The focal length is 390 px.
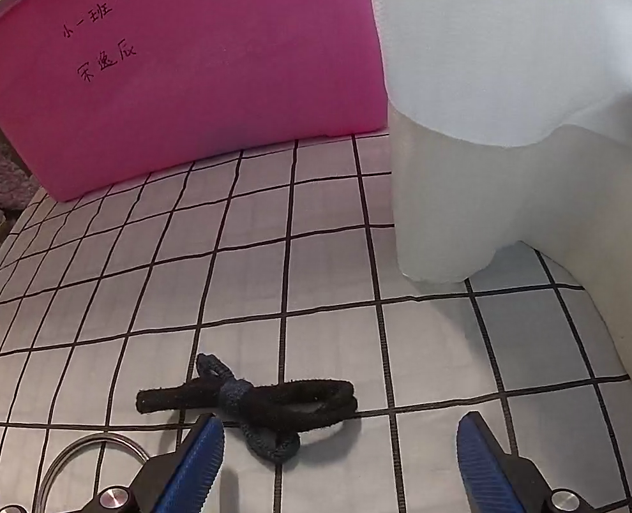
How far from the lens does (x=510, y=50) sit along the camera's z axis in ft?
0.299

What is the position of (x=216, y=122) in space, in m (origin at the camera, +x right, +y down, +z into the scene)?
(-0.066, -0.092, 0.250)

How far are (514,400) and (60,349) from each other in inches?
8.48

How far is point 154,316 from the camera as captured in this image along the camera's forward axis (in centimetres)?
17.7

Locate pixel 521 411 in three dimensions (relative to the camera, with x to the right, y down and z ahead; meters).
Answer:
(0.069, 0.050, 0.112)

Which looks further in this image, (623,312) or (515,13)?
(623,312)

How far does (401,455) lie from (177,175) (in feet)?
0.790

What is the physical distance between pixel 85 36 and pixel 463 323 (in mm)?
267

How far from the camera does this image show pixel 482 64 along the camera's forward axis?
98 mm

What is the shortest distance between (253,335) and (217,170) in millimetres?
148

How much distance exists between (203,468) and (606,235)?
0.166 meters

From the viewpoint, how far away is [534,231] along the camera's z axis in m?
0.158

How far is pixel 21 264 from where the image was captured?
0.253 m

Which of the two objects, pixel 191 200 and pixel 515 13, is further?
pixel 191 200

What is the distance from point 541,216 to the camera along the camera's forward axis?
15.0cm

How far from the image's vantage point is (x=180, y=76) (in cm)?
22.0

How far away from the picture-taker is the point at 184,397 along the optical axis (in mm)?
129

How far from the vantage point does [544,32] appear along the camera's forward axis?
0.084 metres

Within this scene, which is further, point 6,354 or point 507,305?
point 6,354

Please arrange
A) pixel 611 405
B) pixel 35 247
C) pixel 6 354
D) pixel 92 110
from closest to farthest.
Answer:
pixel 611 405 < pixel 6 354 < pixel 92 110 < pixel 35 247

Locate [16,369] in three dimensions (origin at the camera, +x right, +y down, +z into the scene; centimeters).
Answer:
(-17.6, 5.5, 17.4)

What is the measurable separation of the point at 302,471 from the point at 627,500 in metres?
0.112

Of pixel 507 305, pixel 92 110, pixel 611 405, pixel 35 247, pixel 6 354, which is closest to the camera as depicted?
pixel 611 405
